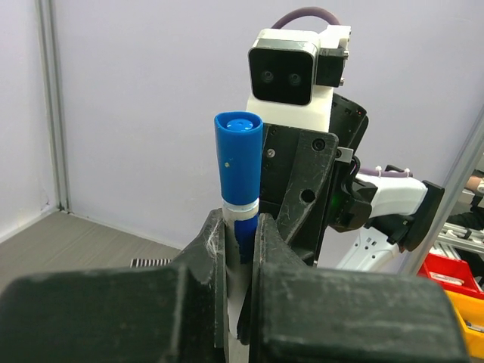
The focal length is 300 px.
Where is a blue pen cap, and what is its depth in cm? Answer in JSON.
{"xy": [239, 128], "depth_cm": 9.3}
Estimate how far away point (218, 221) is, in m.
0.125
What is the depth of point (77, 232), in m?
0.817
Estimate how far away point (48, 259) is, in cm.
70.8
